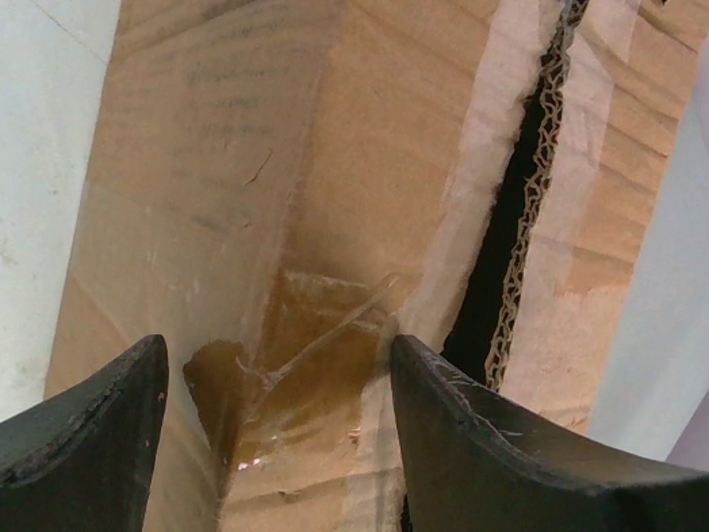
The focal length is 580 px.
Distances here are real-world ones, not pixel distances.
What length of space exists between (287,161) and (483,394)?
57 millimetres

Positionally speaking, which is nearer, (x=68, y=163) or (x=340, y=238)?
(x=340, y=238)

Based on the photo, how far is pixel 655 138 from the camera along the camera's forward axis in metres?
0.184

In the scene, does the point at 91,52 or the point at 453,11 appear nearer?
the point at 453,11

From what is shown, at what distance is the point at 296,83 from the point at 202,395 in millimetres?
69

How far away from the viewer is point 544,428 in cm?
9.2

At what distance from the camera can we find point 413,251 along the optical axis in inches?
5.27

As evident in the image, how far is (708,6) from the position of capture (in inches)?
7.65

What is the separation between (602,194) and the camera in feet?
0.557

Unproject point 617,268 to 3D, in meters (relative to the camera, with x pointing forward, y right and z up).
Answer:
(0.185, 0.079, -0.001)

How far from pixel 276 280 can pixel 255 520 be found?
5.3 centimetres

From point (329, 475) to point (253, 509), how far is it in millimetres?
20

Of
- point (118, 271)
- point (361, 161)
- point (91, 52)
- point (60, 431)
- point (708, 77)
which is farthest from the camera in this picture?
point (708, 77)

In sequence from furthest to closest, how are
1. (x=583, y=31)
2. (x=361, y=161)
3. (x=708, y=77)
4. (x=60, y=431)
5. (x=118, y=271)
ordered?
(x=708, y=77)
(x=118, y=271)
(x=583, y=31)
(x=361, y=161)
(x=60, y=431)

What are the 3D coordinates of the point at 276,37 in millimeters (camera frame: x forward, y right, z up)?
(126, -17, 50)

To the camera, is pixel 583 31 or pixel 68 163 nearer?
pixel 583 31

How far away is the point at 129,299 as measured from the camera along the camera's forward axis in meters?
0.180

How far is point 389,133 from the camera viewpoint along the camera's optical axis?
12.2 cm

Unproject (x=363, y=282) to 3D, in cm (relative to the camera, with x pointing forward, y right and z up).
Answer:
(12.6, 0.1, -0.4)

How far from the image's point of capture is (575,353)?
0.178 metres

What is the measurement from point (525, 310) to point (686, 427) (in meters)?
0.837

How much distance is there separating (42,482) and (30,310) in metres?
0.236

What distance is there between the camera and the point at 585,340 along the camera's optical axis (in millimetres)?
181
